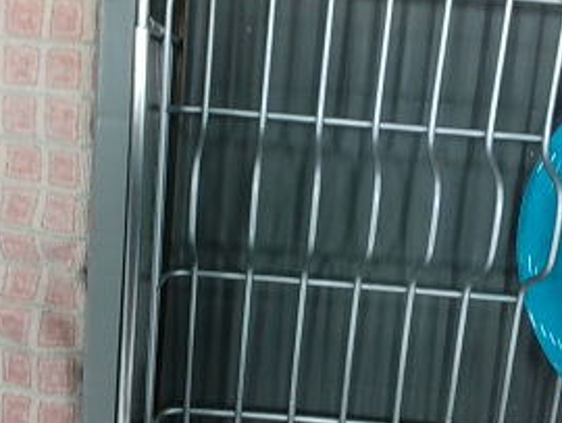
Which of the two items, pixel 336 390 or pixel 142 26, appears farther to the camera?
pixel 336 390

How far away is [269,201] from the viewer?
369mm

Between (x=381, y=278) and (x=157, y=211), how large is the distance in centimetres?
14.1

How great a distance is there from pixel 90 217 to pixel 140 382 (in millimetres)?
90

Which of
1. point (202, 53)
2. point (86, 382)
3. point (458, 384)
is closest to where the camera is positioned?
point (86, 382)

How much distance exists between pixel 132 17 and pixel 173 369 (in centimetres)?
20.8

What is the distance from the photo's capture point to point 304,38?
1.176 feet

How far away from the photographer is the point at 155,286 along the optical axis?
1.055 feet

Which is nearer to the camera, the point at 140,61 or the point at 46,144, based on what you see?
the point at 140,61

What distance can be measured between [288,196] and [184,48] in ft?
0.33

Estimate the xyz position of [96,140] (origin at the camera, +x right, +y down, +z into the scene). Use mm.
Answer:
(-80, -31, 276)

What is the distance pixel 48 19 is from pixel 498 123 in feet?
0.80

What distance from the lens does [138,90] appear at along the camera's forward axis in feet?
0.89

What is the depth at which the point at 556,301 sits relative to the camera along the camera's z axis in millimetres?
349

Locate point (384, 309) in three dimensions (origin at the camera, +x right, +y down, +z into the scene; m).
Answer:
(0.061, 0.058, 0.378)

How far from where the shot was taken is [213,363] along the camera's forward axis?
1.256 feet

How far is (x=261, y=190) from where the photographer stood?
0.37m

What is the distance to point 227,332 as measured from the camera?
38.0 centimetres

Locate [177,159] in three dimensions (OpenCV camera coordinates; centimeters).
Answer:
(-5.9, -3.0, 36.1)

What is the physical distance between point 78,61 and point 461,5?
209 mm

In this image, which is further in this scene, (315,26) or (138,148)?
(315,26)

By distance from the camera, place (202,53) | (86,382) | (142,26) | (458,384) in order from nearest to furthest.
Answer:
(142,26) → (86,382) → (202,53) → (458,384)

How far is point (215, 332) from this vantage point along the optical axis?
38.0 cm
